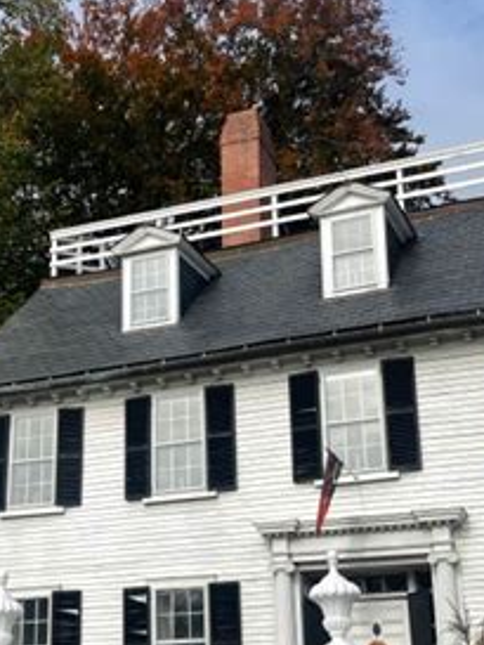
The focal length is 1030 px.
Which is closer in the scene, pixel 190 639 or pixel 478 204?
pixel 190 639

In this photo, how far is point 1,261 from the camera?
2529 centimetres

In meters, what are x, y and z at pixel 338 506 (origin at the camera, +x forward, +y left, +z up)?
(14.19, -1.33, -2.54)

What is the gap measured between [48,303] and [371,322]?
6.74 m

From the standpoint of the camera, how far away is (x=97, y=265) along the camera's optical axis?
2110 centimetres

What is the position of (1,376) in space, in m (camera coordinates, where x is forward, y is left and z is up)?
(16.36, 3.87, -0.86)

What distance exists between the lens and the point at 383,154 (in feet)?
89.5

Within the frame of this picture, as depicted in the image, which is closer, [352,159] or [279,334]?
[279,334]

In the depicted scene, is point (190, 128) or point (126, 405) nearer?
point (126, 405)

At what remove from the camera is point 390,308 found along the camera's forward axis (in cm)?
1509

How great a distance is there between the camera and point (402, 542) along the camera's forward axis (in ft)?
44.9

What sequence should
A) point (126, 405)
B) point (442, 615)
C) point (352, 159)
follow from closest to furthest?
point (442, 615) < point (126, 405) < point (352, 159)

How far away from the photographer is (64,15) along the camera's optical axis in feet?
97.3

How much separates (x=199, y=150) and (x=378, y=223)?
43.1 feet

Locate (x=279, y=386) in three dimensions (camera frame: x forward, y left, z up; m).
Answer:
(15.18, -0.54, -0.94)

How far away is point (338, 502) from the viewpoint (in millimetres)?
14232

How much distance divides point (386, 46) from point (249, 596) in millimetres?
19633

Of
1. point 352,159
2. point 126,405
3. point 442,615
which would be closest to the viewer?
point 442,615

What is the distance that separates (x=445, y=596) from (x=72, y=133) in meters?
18.5

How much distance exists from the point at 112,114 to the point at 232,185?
353 inches

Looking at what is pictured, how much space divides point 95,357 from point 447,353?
5434 mm

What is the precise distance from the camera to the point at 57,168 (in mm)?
28364

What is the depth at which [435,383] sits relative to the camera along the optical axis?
14406mm
